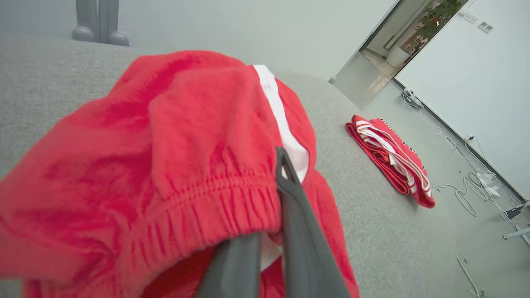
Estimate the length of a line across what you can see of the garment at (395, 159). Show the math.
True span ≈ 17.8 cm
Edge pixels: (359, 116), (434, 205)
Span in pixels = √((434 − 359)² + (205 − 116)²) = 116 px
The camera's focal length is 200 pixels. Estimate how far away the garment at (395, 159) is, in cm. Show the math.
Distance from the camera = focal length × true span ÷ span in pixels = 200 × 17.8 ÷ 116 = 30.7 cm
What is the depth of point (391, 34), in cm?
373.0
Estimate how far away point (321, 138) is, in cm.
29.8
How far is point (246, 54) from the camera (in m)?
0.682
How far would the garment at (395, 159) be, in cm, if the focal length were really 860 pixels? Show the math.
Distance from the camera = focal length × true span ÷ span in pixels = 860 × 17.8 ÷ 116 = 132.0 cm
